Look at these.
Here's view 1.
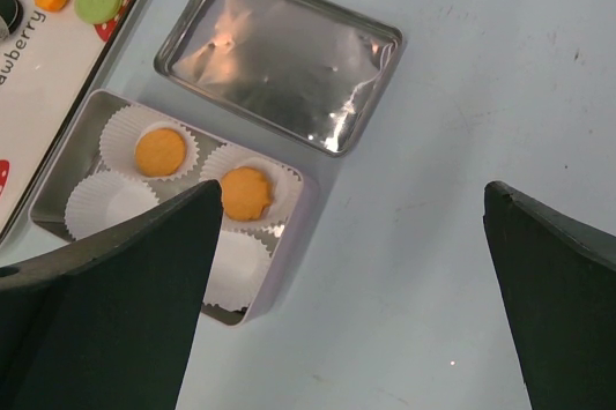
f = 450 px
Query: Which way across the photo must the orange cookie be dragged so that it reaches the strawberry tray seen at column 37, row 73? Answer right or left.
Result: Left.
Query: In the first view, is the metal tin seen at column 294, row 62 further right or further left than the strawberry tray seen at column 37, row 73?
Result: Right.
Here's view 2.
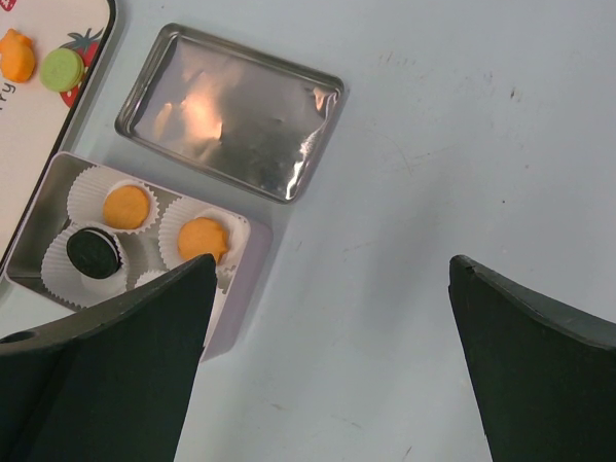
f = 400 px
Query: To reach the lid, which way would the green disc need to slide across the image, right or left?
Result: Right.
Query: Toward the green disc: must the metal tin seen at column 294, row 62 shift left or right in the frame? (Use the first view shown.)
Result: Left.
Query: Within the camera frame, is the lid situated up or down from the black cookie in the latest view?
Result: Up.
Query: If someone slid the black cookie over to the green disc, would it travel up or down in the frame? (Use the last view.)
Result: Up.
